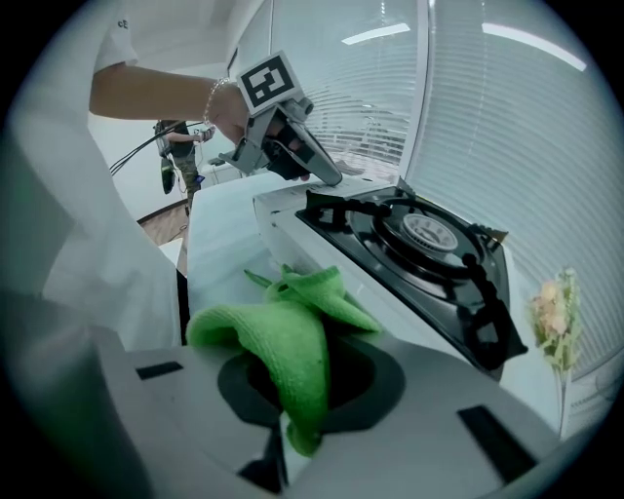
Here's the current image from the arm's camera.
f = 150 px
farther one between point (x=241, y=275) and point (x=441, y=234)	Point (x=241, y=275)
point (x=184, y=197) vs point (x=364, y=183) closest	Point (x=364, y=183)
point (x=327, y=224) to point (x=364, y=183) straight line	0.158 m
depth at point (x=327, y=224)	0.137 m
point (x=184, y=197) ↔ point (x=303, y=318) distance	3.566 m
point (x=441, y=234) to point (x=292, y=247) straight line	0.170 m
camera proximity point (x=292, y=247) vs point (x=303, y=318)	Point (x=303, y=318)
